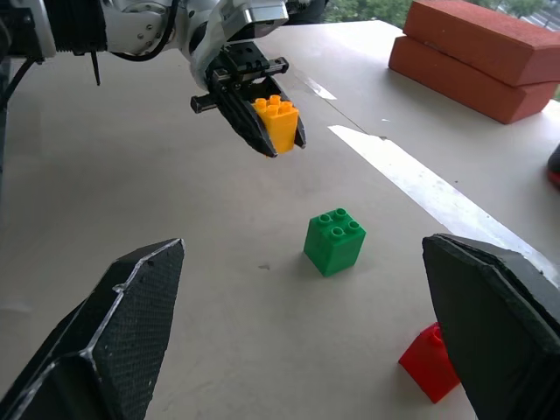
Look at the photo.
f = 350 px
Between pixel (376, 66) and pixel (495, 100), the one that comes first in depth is pixel (495, 100).
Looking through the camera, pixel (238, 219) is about twelve inches away.
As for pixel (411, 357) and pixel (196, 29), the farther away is pixel (196, 29).
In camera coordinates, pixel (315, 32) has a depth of twenty-nine inches.
